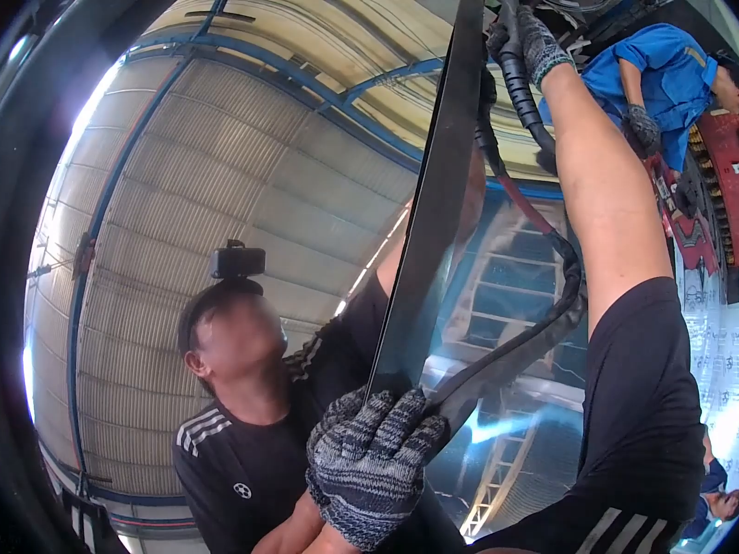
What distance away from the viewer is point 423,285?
0.276 metres

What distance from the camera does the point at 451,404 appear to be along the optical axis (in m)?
0.290

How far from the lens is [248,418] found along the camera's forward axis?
0.415m

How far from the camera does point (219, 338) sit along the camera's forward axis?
1.270ft

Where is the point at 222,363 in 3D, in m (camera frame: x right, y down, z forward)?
(-0.235, 0.139, 0.392)

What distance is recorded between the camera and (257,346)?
413 millimetres

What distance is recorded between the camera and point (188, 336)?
0.379 m

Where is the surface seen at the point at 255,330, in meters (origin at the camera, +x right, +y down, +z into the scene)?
(-0.183, 0.086, 0.425)

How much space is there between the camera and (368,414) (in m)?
0.234

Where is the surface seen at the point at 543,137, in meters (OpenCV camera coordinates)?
(0.229, -0.183, 0.289)

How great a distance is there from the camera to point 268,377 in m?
0.436

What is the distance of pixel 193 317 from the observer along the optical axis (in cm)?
37.5
